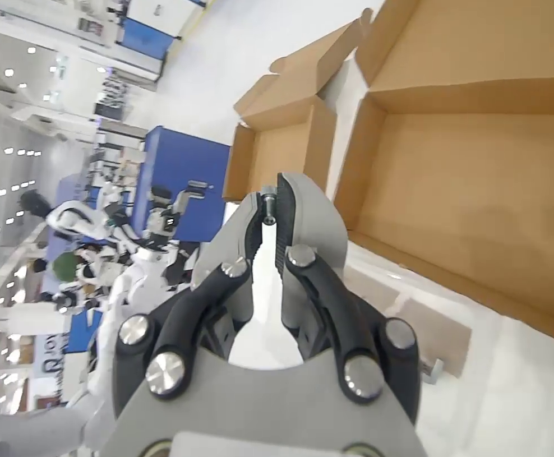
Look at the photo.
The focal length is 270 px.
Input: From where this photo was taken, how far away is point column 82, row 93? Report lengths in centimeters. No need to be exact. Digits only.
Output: 510
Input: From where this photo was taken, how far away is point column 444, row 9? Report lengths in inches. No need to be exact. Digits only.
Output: 13
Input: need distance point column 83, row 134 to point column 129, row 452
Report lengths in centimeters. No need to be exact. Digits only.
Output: 732
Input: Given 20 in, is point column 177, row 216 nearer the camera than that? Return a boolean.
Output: False
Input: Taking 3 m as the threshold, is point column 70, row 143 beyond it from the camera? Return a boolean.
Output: True
